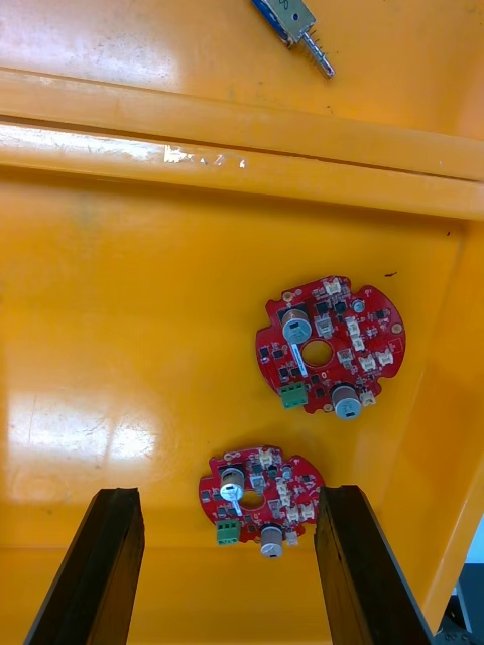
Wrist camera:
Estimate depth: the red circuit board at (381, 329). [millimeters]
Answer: around 240 millimetres
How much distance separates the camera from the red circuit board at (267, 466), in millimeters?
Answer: around 269 millimetres
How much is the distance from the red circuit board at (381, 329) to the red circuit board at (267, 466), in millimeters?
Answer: around 119 millimetres
